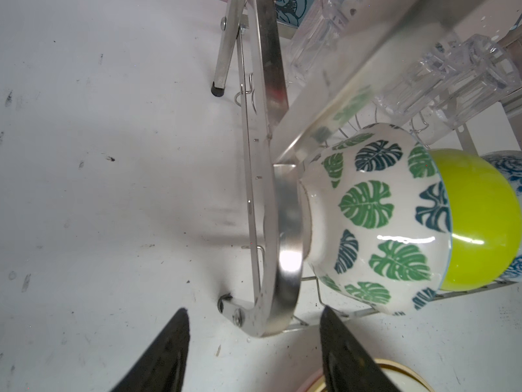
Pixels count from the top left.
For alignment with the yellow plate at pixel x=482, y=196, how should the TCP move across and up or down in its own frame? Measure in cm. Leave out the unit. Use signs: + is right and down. 14.6, -2.2
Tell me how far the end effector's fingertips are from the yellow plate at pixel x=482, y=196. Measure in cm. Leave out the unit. 16.0
